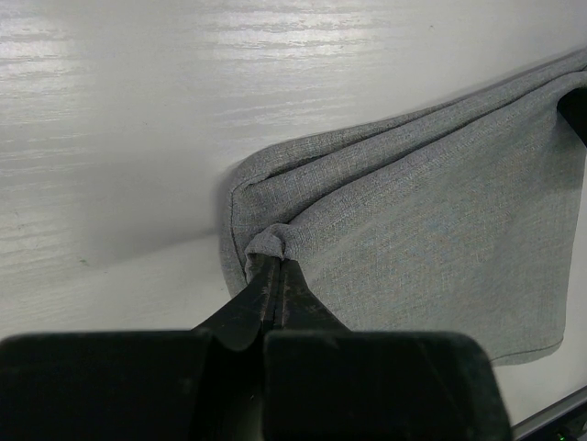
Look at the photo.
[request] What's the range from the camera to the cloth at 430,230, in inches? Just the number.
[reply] 8.3
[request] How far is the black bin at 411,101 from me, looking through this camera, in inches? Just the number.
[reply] not in frame
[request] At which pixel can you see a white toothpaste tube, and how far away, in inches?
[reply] not visible
